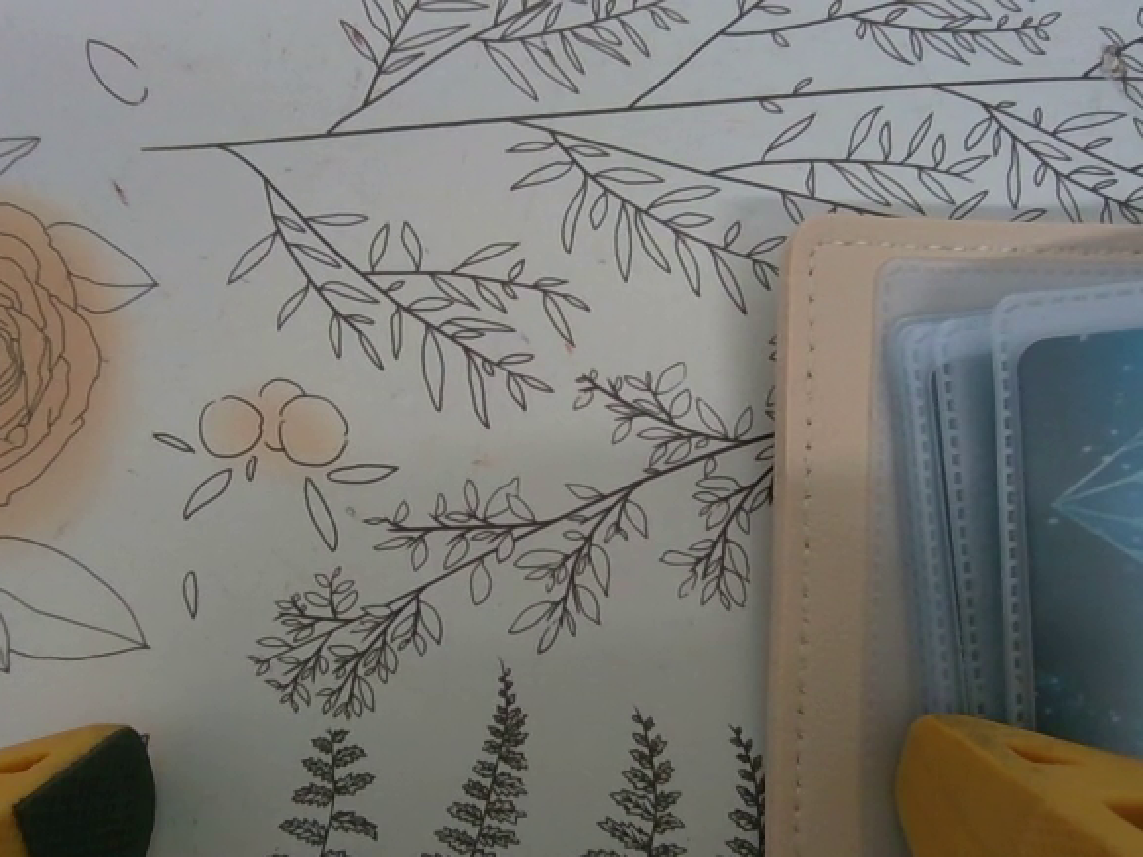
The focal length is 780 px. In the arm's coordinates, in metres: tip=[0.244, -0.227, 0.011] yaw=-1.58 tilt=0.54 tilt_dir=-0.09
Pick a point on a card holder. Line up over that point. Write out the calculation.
Card holder: at (860, 276)
Where the gripper would land: (519, 749)
Error right in the picture ≈ 0.044 m
Error up in the picture ≈ 0.059 m
Picture right, in the arm's axes = (cos(yaw), sin(yaw)) = (cos(-1.58), sin(-1.58)) = (-0.009, -1.000)
Picture up, in the arm's axes = (-sin(yaw), cos(yaw)) = (1.000, -0.009)
Move = error right * picture right + error up * picture up = 0.044 * (-0.009, -1.000) + 0.059 * (1.000, -0.009) = (0.059, -0.045) m
Target = tip + move = (0.244, -0.227) + (0.059, -0.045) = (0.303, -0.272) m
Distance to move = sqrt(0.059^2 + (-0.045)^2) = 0.074 m
Lined up before the move (within 0.02 m)? 0.074 >= 0.02, so no
